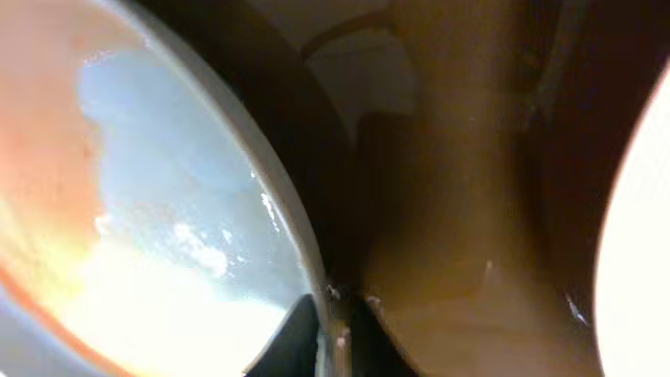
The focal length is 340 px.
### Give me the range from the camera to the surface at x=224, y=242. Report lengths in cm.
11.0 centimetres.

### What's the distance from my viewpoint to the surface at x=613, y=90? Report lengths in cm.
Close to 6.1 centimetres.

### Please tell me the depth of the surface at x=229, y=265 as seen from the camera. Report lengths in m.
It's 0.114 metres away.

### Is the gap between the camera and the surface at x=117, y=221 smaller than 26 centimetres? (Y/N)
Y

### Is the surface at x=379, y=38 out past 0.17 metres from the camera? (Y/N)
N

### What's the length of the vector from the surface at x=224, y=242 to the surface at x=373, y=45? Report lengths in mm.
Estimated: 75 millimetres.

